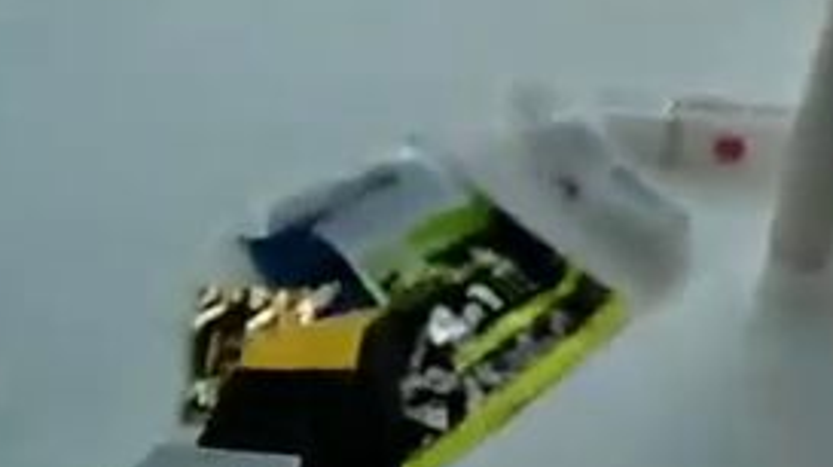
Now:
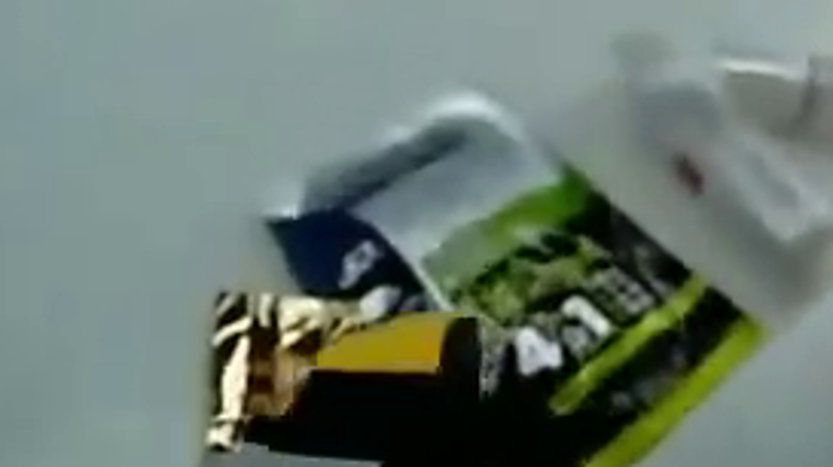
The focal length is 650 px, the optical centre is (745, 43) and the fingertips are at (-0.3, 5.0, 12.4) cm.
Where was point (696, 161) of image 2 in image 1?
[573, 177]
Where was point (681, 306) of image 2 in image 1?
[562, 288]
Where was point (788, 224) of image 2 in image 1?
[645, 219]
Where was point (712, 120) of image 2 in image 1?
[592, 148]
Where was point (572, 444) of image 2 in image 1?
[472, 391]
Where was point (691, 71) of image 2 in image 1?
[577, 114]
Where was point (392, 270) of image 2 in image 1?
[339, 269]
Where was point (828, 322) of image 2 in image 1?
[689, 298]
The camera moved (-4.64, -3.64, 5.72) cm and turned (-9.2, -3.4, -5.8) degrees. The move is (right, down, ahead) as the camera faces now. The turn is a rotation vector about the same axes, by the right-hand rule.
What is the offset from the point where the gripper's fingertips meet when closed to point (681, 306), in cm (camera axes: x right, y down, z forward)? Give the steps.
Same point in image 1: (562, 288)
Lens distortion: significant, but it mostly cancels in the depth
With the camera's turn undone = (562, 288) rotated by (9.2, 3.4, 5.8) degrees = (593, 156)
Disparity in y = 156 − 306 = -150 px
Pixels from centre = 156 − 43 = 113 px
Depth = (focal length × move down − pixels from centre × move ahead) ÷ disparity = (650 × (-3.64) − 113 × 5.72) ÷ (-150) = (-2366 − 646.36) ÷ (-150) = -3012.36 ÷ (-150) = 20.1 cm
Right of the camera ≈ -2.1 cm
Down from the camera ≈ 8.7 cm
Offset = (right, down, depth) − fingertips = (-2.1, 8.7, 20.1) − (-0.3, 5.0, 12.4) = (-1.8, 3.7, 7.7) cm
Between the fingers? no
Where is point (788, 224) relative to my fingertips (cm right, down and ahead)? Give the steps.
Same point in image 1: (645, 219)
Lens distortion: small
With the camera's turn undone = (645, 219) rotated by (9.2, 3.4, 5.8) degrees = (675, 101)
Disparity in y = 101 − 224 = -123 px
Pixels from centre = 101 − 43 = 58 px
Depth = (focal length × move down − pixels from centre × move ahead) ÷ disparity = (650 × (-3.64) − 58 × 5.72) ÷ (-123) = (-2366 − 331.76) ÷ (-123) = -2697.76 ÷ (-123) = 21.9 cm
Right of the camera ≈ 1.5 cm
Down from the camera ≈ 6.3 cm
Offset = (right, down, depth) − fingertips = (1.5, 6.3, 21.9) − (-0.3, 5.0, 12.4) = (1.8, 1.3, 9.5) cm
Between the fingers? no
